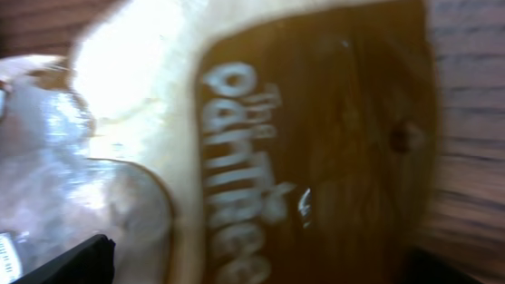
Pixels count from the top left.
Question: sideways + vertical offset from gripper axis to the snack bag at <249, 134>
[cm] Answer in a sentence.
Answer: Go 0.3 cm left and 3.6 cm up.

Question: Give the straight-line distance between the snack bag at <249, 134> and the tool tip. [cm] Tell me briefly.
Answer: About 3.8 cm straight-line.

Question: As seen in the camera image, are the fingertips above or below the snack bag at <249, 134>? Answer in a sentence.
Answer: The fingertips appear below the snack bag at <249, 134> in the camera image.

